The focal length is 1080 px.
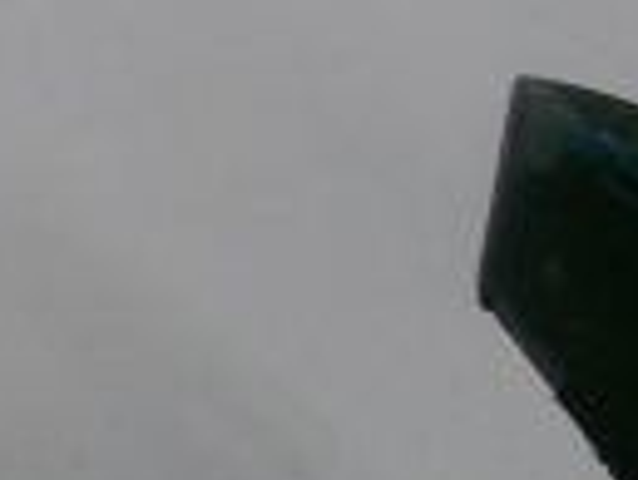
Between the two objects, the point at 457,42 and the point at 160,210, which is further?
the point at 457,42

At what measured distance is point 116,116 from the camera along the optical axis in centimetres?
20.7

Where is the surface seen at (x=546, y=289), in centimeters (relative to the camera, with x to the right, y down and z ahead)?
(1.8, 0.4, 10.0)

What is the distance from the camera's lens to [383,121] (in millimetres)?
246

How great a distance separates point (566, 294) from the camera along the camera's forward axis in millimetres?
98

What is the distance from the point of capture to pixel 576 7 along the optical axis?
319mm

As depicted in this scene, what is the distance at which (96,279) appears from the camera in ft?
0.593

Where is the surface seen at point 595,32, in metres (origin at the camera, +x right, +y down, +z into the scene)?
(0.072, -0.057, 0.314)

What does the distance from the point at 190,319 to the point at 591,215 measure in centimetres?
10.3

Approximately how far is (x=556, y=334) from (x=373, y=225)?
12.5cm

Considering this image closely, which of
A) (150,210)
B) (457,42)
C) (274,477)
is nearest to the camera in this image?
(274,477)

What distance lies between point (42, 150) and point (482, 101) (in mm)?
117

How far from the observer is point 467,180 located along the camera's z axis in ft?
0.811

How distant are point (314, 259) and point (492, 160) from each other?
64mm

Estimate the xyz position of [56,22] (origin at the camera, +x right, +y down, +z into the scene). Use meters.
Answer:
(-0.053, -0.045, 0.215)

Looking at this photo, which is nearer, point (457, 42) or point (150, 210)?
point (150, 210)

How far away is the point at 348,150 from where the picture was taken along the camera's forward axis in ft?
0.765

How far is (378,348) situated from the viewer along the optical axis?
204 millimetres

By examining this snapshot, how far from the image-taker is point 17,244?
177 mm

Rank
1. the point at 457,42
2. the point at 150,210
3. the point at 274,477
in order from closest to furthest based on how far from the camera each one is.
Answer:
the point at 274,477 < the point at 150,210 < the point at 457,42

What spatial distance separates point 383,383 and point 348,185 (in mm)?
45

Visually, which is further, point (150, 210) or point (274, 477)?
point (150, 210)
